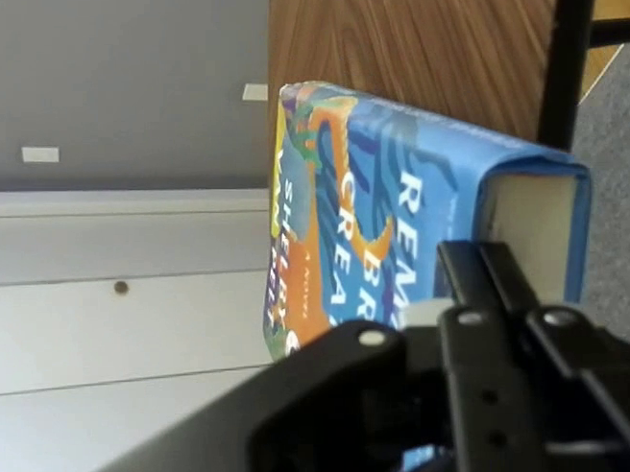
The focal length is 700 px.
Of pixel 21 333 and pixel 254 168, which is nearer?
pixel 21 333

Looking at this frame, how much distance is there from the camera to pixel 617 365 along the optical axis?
0.105 metres

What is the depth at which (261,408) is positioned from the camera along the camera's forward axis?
0.337 ft

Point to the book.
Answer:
(393, 219)

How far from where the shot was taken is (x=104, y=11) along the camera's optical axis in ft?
7.824

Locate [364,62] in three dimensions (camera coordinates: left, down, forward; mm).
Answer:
(-26, -89, 358)

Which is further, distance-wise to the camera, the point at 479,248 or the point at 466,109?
the point at 466,109

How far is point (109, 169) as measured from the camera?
3119 mm

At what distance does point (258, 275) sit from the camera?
330.4 cm

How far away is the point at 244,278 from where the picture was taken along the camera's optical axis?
3276 millimetres

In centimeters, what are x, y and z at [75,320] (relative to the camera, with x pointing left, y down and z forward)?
(96.9, 34.3, 292.7)

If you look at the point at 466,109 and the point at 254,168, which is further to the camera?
the point at 254,168

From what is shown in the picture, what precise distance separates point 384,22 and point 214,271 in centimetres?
298.1

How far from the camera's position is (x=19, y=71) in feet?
8.274

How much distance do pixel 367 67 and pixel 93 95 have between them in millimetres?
2552

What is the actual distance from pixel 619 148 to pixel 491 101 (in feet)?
2.245

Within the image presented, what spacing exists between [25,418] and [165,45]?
4.779 ft

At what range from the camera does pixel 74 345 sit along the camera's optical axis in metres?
2.869
